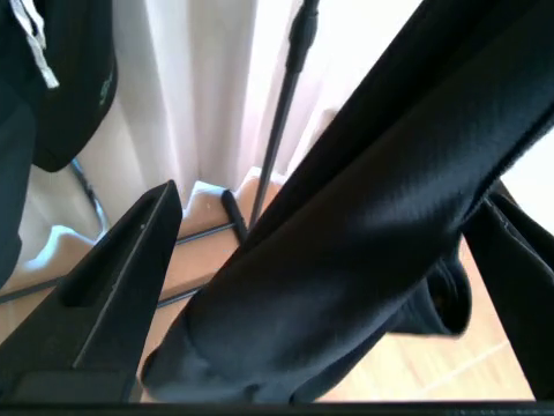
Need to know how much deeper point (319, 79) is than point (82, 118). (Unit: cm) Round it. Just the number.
35
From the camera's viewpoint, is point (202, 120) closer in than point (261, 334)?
no
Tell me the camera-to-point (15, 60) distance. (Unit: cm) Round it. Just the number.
39
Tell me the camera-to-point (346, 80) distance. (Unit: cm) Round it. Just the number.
103
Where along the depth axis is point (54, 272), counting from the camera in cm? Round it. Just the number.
111
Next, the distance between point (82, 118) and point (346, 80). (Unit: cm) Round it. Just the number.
70
